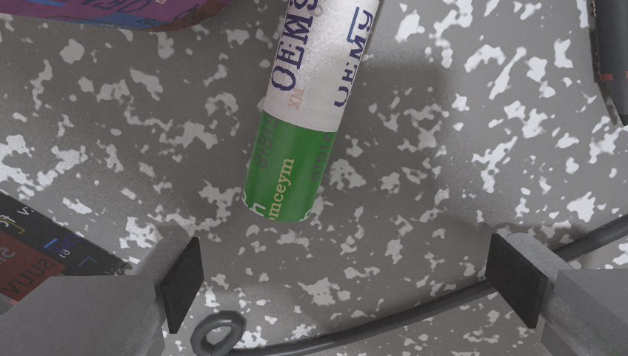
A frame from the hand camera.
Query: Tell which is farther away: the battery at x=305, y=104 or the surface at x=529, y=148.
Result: The surface at x=529, y=148.
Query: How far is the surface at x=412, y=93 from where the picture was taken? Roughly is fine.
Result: 10 cm.
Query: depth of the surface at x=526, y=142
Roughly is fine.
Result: 10 cm.
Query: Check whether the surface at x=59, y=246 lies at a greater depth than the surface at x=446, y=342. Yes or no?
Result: No.
